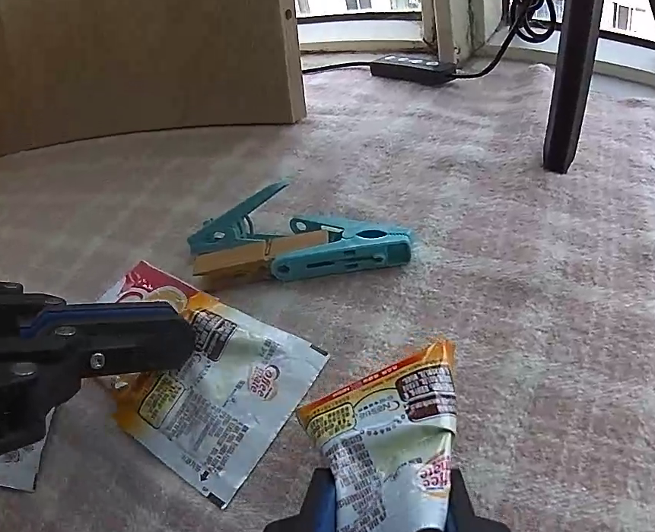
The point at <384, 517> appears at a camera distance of 9.6 centimetres.
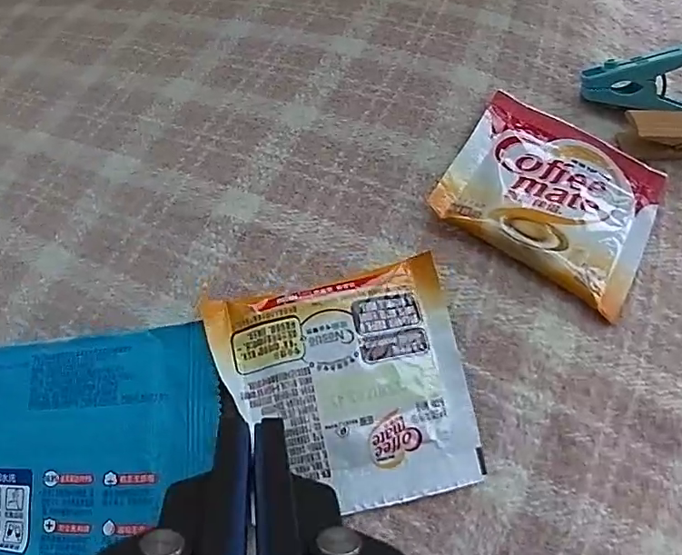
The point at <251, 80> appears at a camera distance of 19.1 centimetres.
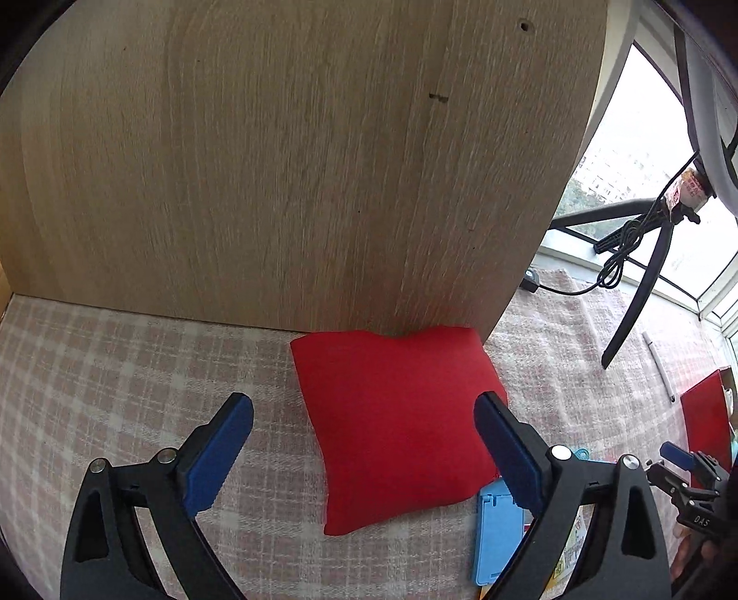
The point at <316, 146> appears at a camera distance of 10.9 centimetres.
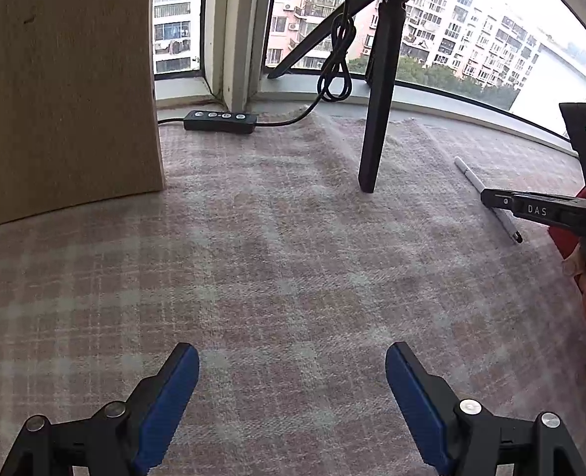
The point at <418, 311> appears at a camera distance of 18.4 centimetres.
